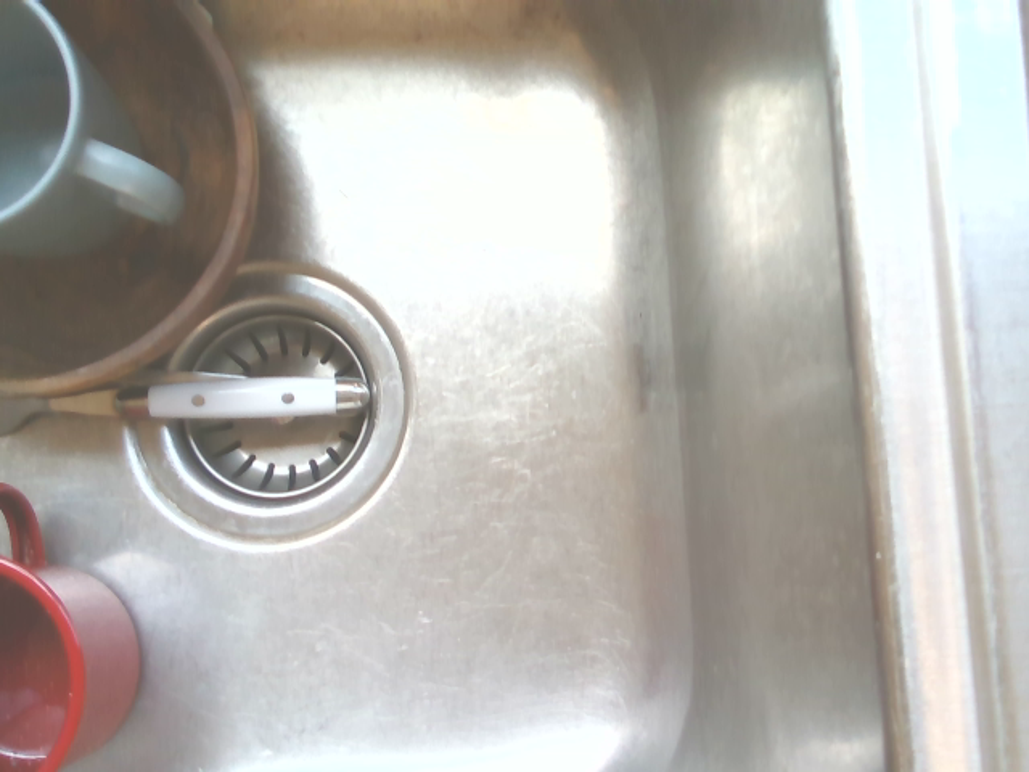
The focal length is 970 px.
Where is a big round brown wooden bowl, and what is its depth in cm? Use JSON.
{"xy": [84, 320], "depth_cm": 41.6}
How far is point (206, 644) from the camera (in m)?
0.430
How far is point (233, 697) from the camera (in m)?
0.428
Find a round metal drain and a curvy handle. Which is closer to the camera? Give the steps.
Round metal drain: pixel (266, 459), depth ~ 44.3 cm
Curvy handle: pixel (145, 192), depth ~ 35.7 cm
Compare the depths: 35.7 < 44.3
Closer: curvy handle
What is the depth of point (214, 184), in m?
0.412
